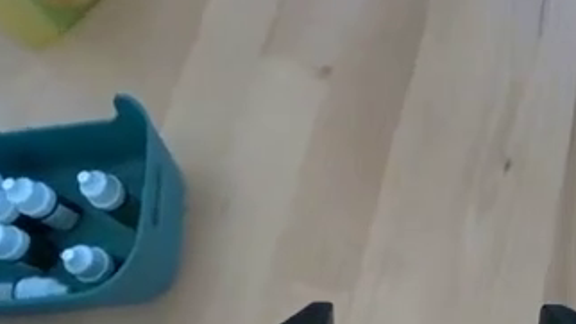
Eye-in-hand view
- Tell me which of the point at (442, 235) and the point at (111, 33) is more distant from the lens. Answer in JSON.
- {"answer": "point at (111, 33)"}
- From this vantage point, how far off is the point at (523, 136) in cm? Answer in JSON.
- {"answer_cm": 30.4}
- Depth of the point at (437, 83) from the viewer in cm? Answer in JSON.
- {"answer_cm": 33.2}
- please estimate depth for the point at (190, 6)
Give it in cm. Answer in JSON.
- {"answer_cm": 40.5}
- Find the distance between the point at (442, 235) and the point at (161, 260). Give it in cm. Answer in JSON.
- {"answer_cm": 14.4}
